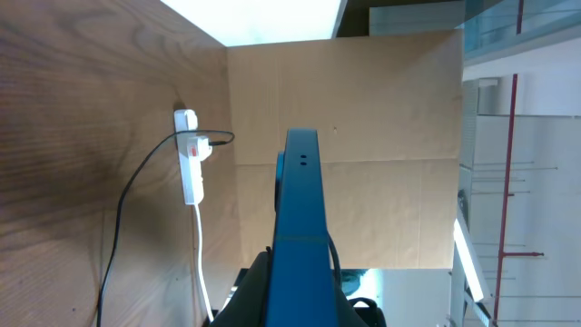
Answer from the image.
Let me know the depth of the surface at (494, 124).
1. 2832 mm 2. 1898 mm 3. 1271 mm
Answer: 1
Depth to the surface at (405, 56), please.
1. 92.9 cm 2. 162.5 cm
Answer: 1
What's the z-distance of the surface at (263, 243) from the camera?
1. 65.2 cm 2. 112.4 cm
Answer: 2
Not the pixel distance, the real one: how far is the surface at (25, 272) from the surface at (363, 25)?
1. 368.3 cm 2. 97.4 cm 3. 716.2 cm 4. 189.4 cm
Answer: 2
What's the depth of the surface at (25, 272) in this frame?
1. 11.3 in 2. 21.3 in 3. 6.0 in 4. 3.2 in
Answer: 1
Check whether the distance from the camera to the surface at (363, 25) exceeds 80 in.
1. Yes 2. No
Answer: 2
